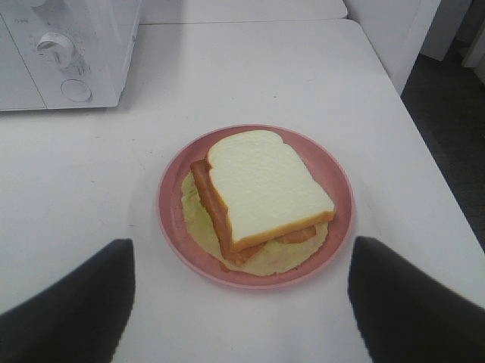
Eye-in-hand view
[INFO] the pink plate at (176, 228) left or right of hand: Left.
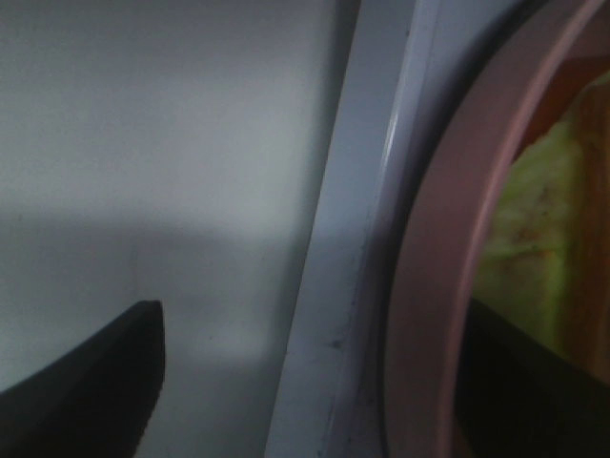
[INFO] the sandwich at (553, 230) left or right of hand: Right.
